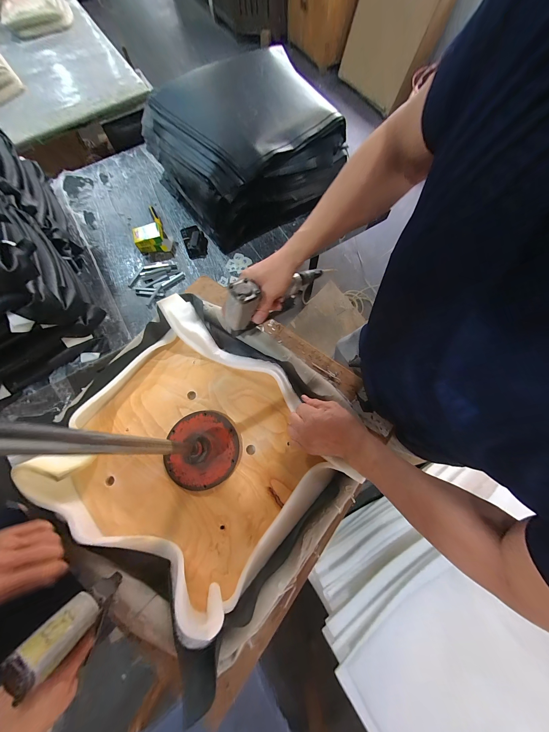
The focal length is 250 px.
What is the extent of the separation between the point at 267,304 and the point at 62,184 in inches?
58.55

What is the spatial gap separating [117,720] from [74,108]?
346.6cm

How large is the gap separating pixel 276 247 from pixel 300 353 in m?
0.749

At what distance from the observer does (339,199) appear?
380 millimetres

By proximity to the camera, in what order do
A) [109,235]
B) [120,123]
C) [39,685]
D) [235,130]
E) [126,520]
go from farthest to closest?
[120,123]
[109,235]
[235,130]
[126,520]
[39,685]

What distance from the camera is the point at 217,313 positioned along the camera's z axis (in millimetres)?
568

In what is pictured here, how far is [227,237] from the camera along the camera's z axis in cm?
102.3

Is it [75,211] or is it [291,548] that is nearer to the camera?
[291,548]

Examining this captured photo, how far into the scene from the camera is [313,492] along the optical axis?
456 millimetres

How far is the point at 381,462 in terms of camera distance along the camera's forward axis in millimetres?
373

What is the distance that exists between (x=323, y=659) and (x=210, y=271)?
189.0 centimetres

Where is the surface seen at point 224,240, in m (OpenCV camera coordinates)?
(-0.210, -0.526, 1.037)

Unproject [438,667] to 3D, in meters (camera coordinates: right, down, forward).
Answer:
(0.463, 0.854, 0.697)

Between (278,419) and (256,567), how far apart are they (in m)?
0.249

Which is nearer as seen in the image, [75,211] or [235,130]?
[235,130]

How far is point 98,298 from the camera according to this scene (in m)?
1.001

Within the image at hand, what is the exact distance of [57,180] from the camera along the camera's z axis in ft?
3.954

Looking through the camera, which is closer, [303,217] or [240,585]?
[240,585]

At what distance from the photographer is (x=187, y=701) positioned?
31.6 centimetres

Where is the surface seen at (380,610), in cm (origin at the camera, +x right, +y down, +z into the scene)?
(30.9, 71.2, 71.7)

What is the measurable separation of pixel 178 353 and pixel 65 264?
2.894 feet

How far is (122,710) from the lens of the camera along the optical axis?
47.90 inches

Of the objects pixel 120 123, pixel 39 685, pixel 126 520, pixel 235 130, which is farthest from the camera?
pixel 120 123
